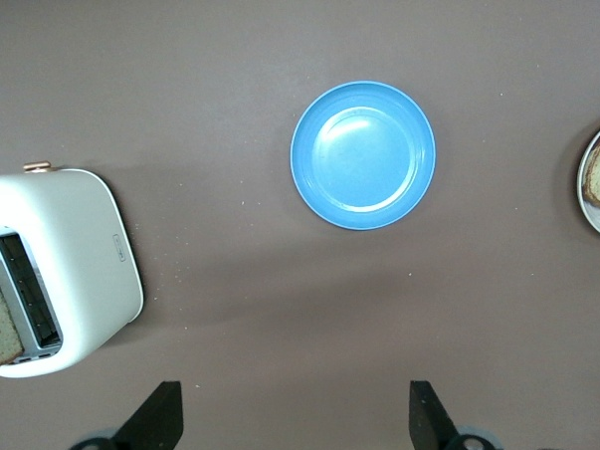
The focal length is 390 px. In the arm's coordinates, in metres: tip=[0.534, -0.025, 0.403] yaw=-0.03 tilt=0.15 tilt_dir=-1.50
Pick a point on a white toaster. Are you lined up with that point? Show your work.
White toaster: pixel (70, 276)
Going straight down, the gripper lands at: (309, 219)
Offset right in the image ≈ -0.257 m
Offset up in the image ≈ -0.028 m
Image right, in the arm's axes = (cos(yaw), sin(yaw)) = (cos(-0.03), sin(-0.03)) = (1.000, -0.030)
Image up, in the arm's axes = (-sin(yaw), cos(yaw)) = (0.030, 1.000)
Move = offset right × image right + offset up × image up = -0.257 × (1.000, -0.030) + (-0.028) × (0.030, 1.000) = (-0.258, -0.020) m
New position = tip + move = (0.534, -0.025) + (-0.258, -0.020) = (0.276, -0.045) m
Distance to move = √((-0.258)² + (-0.020)²) = 0.259 m
Lined up (within 0.02 m)? 0.259 ≥ 0.02, so no
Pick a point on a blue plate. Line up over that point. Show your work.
Blue plate: pixel (363, 144)
Going straight down, the gripper lands at: (309, 219)
Offset right in the image ≈ 0.077 m
Offset up in the image ≈ 0.104 m
Image right, in the arm's axes = (cos(yaw), sin(yaw)) = (cos(-0.03), sin(-0.03)) = (1.000, -0.030)
Image up, in the arm's axes = (-sin(yaw), cos(yaw)) = (0.030, 1.000)
Move = offset right × image right + offset up × image up = 0.077 × (1.000, -0.030) + 0.104 × (0.030, 1.000) = (0.080, 0.102) m
New position = tip + move = (0.534, -0.025) + (0.080, 0.102) = (0.614, 0.077) m
Distance to move = √(0.080² + 0.102²) = 0.130 m
Already lined up (within 0.02 m)? 0.130 ≥ 0.02, so no
